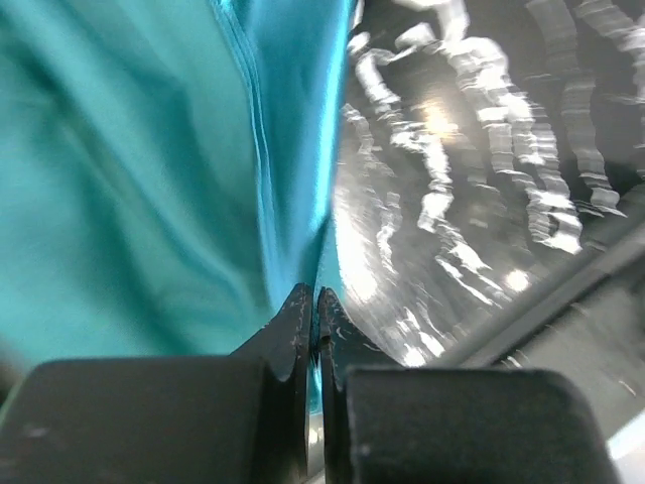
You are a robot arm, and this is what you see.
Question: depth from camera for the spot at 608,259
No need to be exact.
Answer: Estimated at 0.26m.

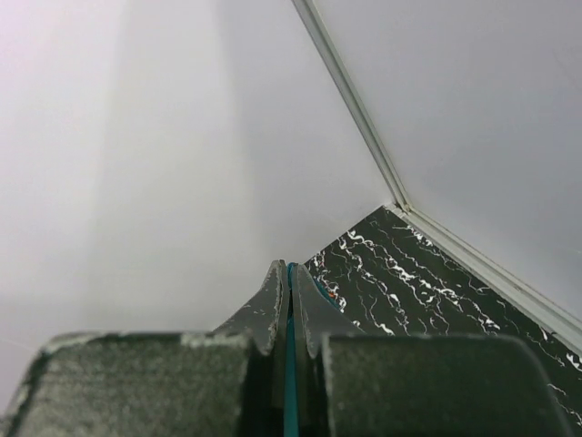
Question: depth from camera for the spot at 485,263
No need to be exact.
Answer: Estimated at 0.72m.

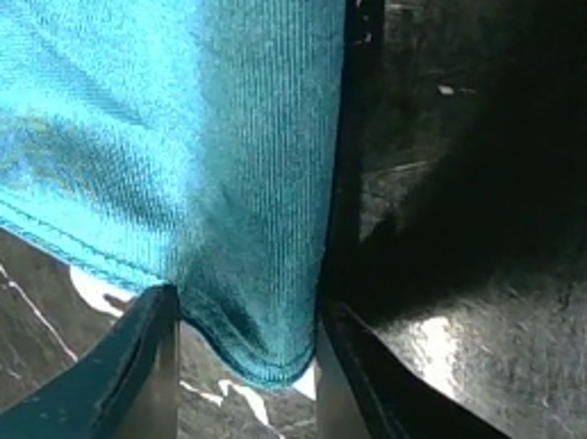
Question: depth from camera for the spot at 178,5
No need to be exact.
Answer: Estimated at 0.12m.

